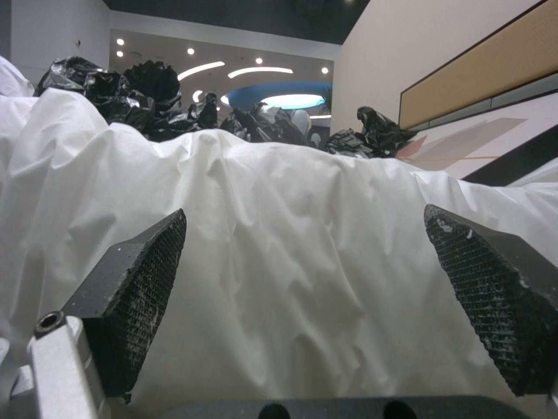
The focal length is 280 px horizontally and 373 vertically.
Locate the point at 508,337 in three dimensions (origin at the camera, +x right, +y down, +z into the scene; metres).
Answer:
(0.064, 0.027, 0.078)

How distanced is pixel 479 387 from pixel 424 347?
0.06 m

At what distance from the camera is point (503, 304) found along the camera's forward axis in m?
0.08

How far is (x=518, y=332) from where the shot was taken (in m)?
0.07

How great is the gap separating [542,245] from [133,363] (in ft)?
1.31

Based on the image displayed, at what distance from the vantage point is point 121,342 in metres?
0.08

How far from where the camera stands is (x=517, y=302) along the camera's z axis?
0.07m

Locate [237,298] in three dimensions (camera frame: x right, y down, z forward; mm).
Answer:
(-44, 68, 286)

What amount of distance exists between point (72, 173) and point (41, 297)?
3.58 inches

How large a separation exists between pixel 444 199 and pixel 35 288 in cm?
43.0

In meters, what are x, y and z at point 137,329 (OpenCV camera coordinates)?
(-0.044, 0.028, 0.086)

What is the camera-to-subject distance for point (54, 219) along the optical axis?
26.4 centimetres

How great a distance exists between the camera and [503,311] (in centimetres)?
7.9

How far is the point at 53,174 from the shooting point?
27.0 centimetres

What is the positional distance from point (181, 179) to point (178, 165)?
0.01 meters

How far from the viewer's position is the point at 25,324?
252 mm

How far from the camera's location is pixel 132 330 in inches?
3.27
